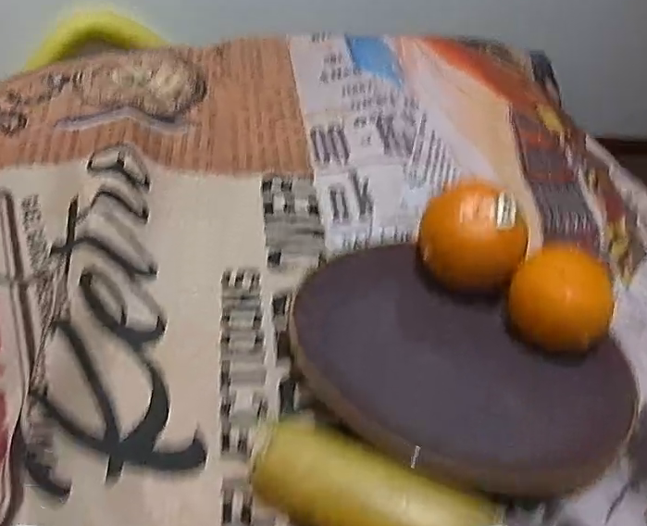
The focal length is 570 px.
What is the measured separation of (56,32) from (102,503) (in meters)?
1.190

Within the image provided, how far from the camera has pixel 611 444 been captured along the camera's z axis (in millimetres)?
242

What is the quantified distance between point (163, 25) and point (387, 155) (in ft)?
3.167

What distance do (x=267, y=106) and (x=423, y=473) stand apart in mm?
403

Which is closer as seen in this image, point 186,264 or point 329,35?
point 186,264

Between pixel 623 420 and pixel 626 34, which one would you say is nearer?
pixel 623 420

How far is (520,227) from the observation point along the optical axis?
32.7 cm

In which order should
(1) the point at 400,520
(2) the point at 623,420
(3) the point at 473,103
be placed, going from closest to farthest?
(1) the point at 400,520 < (2) the point at 623,420 < (3) the point at 473,103

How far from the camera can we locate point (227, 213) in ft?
1.339

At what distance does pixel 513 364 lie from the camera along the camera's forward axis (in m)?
0.304

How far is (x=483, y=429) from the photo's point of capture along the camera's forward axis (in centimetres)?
26.1

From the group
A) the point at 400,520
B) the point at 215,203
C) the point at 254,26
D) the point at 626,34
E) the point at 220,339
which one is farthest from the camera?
the point at 626,34

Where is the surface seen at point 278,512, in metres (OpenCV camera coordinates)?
(-0.018, 0.106, 0.225)

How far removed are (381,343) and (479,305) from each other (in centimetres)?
7.8

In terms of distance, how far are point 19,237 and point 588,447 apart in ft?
1.233

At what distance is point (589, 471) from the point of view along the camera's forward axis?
0.225m

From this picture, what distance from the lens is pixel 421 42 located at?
0.625 metres

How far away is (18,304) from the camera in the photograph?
12.37 inches

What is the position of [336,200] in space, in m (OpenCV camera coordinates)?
(0.010, -0.048, 0.436)

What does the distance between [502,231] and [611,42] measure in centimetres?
173.8

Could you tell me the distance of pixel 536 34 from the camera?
5.047 ft

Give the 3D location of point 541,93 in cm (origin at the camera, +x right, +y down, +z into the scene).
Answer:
(25.1, -20.4, 60.5)

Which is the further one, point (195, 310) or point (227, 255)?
point (227, 255)
